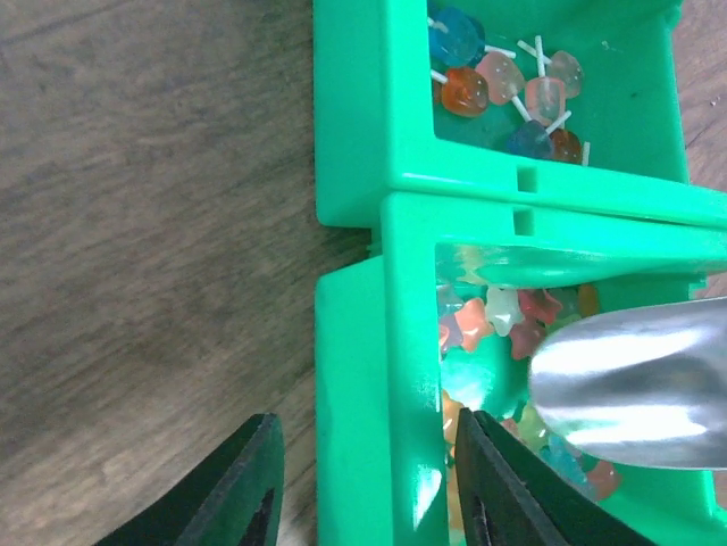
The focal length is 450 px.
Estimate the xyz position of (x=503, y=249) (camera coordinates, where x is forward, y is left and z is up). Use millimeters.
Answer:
(107, -33, 7)

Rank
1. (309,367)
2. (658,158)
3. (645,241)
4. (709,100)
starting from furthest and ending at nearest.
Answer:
1. (709,100)
2. (658,158)
3. (309,367)
4. (645,241)

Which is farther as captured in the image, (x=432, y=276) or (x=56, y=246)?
(x=56, y=246)

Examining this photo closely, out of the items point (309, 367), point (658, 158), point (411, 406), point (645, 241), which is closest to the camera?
point (411, 406)

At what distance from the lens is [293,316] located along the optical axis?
0.16 m

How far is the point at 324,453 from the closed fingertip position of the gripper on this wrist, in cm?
5.8

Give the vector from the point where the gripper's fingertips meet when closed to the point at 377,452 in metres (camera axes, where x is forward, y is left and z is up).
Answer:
(0.008, -0.002, -0.006)

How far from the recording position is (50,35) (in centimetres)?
13.6

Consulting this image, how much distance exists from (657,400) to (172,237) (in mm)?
171

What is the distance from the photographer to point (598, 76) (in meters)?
0.22

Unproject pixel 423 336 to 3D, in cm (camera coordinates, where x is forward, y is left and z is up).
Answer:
(8.9, -1.1, -1.2)

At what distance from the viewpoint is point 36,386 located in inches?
4.91

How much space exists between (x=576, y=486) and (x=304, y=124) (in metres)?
0.18

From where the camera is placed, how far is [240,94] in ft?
0.52

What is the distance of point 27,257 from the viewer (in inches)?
5.00

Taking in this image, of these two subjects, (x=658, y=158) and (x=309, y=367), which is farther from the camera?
(x=658, y=158)

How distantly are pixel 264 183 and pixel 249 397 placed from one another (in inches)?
2.93

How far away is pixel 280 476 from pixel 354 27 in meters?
0.12

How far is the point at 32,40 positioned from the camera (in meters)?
0.13

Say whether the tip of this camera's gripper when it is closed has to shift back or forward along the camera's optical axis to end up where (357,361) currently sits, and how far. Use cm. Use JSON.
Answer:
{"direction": "forward", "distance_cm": 2.4}

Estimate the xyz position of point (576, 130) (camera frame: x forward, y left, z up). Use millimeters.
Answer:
(223, -105, 74)

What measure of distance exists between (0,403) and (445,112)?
18.6cm

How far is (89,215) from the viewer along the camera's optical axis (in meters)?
0.14

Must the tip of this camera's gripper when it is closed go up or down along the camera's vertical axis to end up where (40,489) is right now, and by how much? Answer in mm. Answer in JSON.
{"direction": "down", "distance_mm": 25}

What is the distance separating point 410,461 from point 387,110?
0.07m

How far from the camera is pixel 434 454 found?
0.09 meters

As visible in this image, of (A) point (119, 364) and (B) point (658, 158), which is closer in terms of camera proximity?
(A) point (119, 364)
